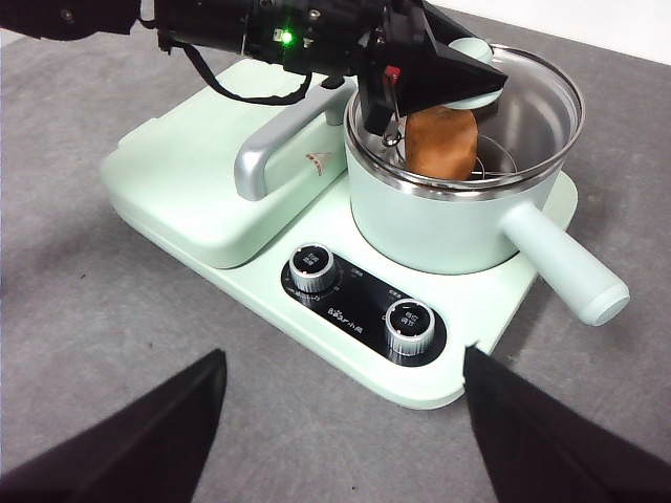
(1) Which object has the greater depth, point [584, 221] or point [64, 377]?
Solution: Point [584, 221].
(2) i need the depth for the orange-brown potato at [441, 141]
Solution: 33 cm.
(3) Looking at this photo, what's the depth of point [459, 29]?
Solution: 31 cm.
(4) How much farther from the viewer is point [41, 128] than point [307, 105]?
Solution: 22 cm.
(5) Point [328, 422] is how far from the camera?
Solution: 35 cm.
